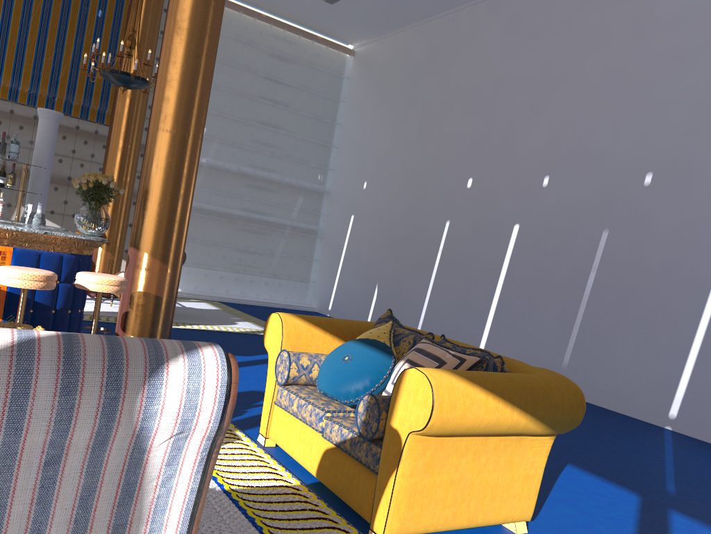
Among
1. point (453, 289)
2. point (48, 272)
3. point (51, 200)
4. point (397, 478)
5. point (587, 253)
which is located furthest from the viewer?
point (51, 200)

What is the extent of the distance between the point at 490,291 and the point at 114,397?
324 inches

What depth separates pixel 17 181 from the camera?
594 centimetres

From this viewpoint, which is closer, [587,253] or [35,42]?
[587,253]

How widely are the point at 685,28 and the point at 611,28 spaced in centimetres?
106

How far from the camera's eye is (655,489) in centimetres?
435

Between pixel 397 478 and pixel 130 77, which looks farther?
pixel 130 77

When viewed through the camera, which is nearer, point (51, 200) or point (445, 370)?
point (445, 370)

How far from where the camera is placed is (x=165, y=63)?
18.3 feet

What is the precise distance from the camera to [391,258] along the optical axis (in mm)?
11333

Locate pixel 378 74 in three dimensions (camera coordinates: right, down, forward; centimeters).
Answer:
(19, -406, 1255)

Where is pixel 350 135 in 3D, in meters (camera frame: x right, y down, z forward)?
(-0.40, -2.94, 13.15)

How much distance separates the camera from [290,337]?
151 inches

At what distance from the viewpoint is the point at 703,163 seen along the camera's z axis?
6.76 m

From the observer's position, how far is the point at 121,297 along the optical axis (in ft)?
18.6

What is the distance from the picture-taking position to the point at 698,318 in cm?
659

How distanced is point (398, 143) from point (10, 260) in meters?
7.98

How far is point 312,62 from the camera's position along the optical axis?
12955 millimetres

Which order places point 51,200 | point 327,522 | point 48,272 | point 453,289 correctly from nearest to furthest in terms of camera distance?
point 327,522 → point 48,272 → point 453,289 → point 51,200

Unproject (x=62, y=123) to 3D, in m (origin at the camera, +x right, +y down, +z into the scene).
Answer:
(-5.30, -2.60, 10.68)

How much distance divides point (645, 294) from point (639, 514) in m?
3.89

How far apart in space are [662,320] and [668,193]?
1457 millimetres

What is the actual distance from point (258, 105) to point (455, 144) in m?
4.44
